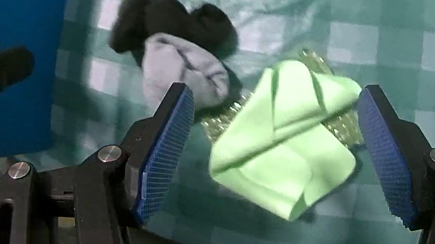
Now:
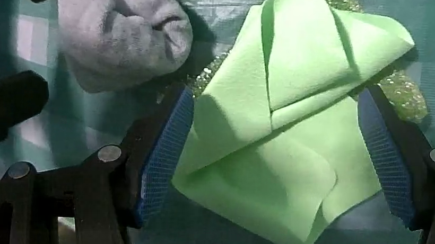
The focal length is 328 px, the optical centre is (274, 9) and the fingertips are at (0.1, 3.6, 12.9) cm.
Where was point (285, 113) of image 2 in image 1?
[282, 131]
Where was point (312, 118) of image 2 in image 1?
[298, 136]
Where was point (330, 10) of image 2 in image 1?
[311, 74]
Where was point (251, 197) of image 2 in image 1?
[258, 184]
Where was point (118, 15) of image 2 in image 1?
[187, 70]
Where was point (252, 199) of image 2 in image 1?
[259, 185]
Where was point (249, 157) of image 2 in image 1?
[258, 158]
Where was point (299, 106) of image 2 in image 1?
[291, 127]
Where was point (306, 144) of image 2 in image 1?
[295, 152]
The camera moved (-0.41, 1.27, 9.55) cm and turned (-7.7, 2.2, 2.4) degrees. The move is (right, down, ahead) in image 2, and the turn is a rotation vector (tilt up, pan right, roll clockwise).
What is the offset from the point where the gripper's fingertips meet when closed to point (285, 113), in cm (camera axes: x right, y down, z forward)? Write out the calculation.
In image 1: (282, 131)
Lens distortion: too large to triangulate
Depth ≈ 12.4 cm
Right of the camera ≈ 0.4 cm
Down from the camera ≈ 4.1 cm
From the fingertips = (right, down, depth) - fingertips = (0.4, 4.1, 12.4) - (0.1, 3.6, 12.9) = (0.3, 0.5, -0.5) cm
Would the fingertips close on that exact spot? yes
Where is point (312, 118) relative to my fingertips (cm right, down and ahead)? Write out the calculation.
In image 1: (298, 136)
Lens distortion: too large to triangulate
Depth ≈ 12.7 cm
Right of the camera ≈ 1.5 cm
Down from the camera ≈ 4.4 cm
From the fingertips = (right, down, depth) - fingertips = (1.5, 4.4, 12.7) - (0.1, 3.6, 12.9) = (1.4, 0.8, -0.2) cm
Would the fingertips close on that exact spot? yes
